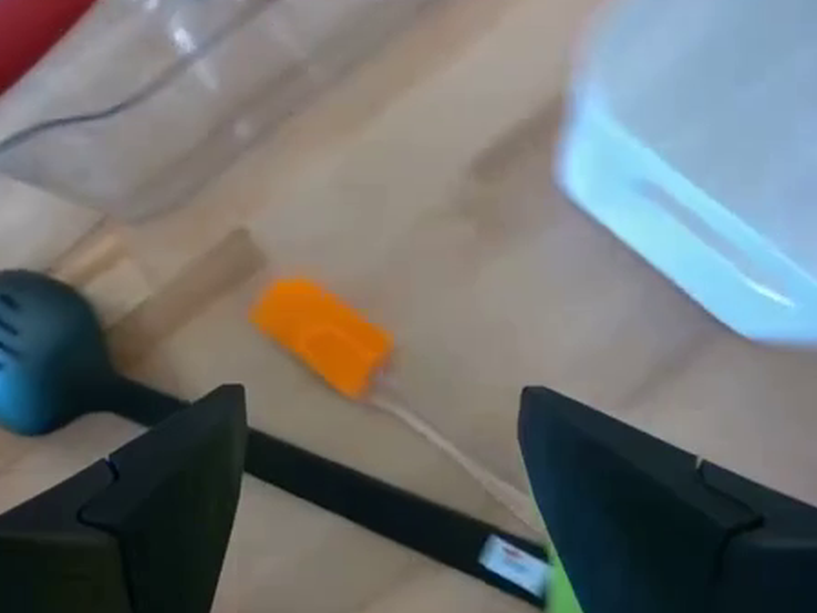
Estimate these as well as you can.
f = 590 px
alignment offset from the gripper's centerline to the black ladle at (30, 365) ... 139 millimeters to the left, 54 millimeters down
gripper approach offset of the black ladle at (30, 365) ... 130 millimeters
